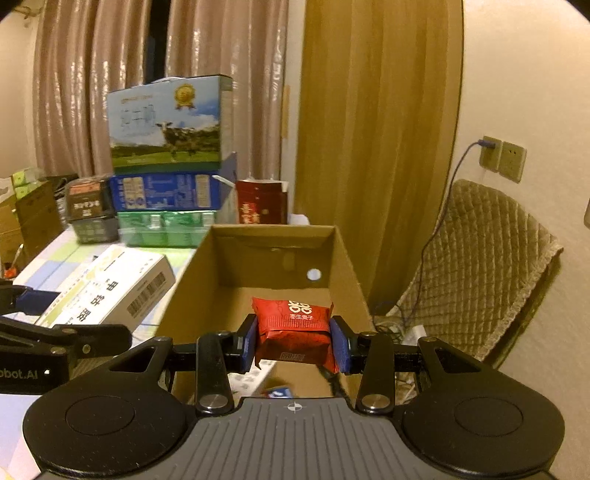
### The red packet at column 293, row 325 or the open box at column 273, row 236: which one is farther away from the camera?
open box

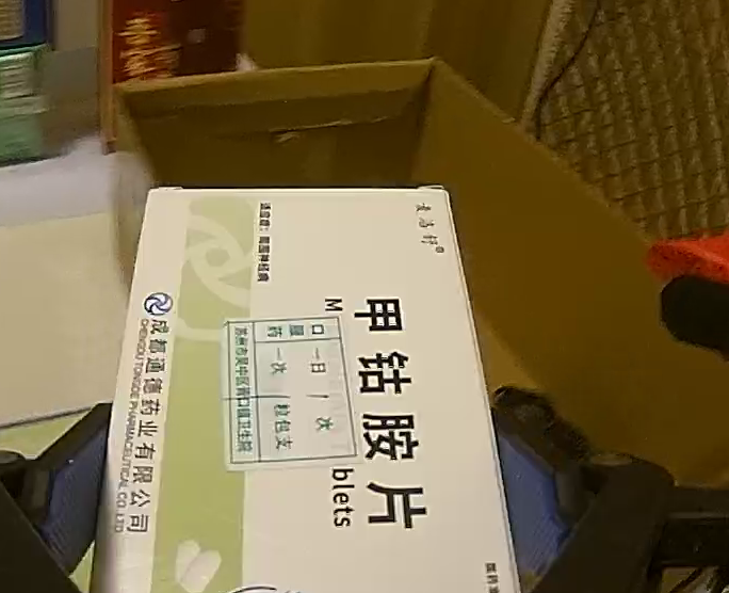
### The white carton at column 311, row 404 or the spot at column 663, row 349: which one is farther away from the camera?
spot at column 663, row 349

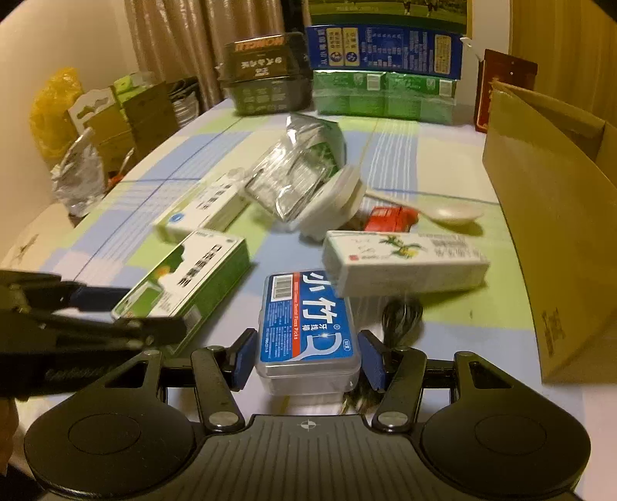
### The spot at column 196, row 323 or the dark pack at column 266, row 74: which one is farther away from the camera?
dark pack at column 266, row 74

